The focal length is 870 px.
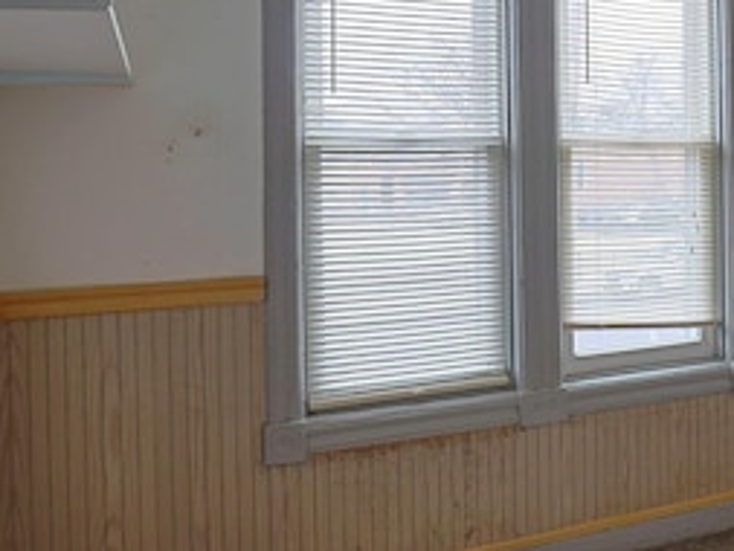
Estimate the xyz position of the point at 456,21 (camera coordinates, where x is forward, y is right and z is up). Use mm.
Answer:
(2778, 292, 828)

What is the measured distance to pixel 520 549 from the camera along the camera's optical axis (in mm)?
2964

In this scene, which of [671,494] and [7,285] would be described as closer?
[7,285]

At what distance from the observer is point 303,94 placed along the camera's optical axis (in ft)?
8.88

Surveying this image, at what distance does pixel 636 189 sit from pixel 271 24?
4.54ft

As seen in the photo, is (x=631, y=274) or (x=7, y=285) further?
(x=631, y=274)

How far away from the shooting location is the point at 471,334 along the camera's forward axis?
293 cm

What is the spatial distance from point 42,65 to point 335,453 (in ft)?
4.48

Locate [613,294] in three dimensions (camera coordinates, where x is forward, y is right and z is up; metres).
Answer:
(3.05, 0.88, -0.07)

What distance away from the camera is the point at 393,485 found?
9.40 ft

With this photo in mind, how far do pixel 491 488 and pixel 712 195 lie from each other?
1.32m

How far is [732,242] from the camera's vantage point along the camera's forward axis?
3.08 meters

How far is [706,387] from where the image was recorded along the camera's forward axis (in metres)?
3.11

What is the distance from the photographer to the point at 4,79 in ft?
7.70

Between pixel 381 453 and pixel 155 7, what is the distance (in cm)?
149

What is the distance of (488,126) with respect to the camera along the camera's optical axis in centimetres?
285

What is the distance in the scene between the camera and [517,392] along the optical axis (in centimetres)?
294

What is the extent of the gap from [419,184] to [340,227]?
283mm

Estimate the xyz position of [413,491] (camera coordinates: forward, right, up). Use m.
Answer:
(2.88, 0.17, -0.66)

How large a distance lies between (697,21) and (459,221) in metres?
1.20
